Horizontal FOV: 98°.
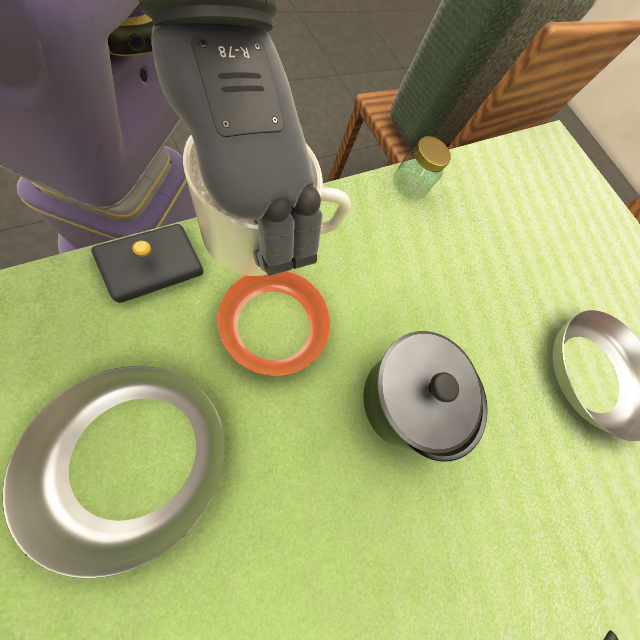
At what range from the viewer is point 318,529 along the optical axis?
1.255ft

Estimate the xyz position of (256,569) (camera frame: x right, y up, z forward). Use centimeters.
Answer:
(-8.1, -31.8, 35.2)

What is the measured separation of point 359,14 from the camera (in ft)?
7.05

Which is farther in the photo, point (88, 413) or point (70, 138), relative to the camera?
point (70, 138)

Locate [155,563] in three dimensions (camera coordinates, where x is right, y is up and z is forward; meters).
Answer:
(-0.196, -0.290, 0.330)

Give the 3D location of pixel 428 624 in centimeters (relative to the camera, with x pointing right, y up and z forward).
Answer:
(15.0, -42.2, 38.3)

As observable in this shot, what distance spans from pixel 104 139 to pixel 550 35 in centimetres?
94.3

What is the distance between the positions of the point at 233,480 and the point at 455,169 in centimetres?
79.7

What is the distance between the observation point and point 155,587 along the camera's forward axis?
32.4 cm

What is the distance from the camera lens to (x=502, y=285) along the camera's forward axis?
60.4cm

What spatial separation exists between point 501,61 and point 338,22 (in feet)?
6.29

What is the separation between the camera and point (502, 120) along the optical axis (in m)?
0.86

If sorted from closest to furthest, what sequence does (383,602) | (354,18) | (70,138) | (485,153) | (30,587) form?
(30,587), (383,602), (70,138), (485,153), (354,18)

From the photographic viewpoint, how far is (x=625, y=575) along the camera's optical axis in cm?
48.0

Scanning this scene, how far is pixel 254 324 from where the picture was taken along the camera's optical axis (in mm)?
442

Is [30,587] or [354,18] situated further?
[354,18]

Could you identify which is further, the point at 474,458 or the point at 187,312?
the point at 474,458

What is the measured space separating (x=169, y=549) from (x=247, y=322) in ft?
0.99

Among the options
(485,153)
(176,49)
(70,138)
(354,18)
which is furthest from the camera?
(354,18)

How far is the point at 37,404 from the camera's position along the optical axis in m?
0.34

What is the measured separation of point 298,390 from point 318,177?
1.013ft

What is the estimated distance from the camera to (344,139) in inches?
52.18

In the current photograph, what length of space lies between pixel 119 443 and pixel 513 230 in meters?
0.87
